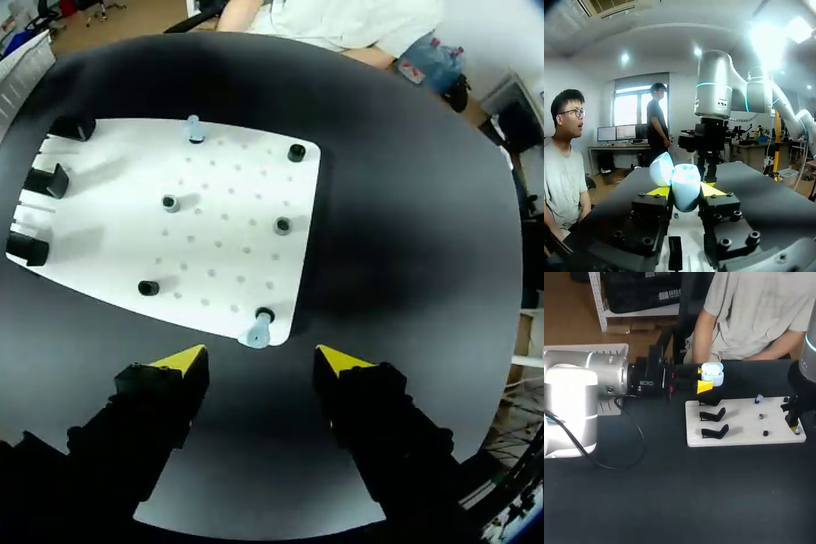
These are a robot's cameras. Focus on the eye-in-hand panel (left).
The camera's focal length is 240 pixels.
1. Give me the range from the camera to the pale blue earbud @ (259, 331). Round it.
That's 13 centimeters.
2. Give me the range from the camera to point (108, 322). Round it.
That's 15 centimeters.
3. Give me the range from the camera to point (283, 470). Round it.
That's 16 centimeters.
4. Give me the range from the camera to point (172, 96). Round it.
That's 17 centimeters.
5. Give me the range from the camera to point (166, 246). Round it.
That's 16 centimeters.
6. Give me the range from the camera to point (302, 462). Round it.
That's 16 centimeters.
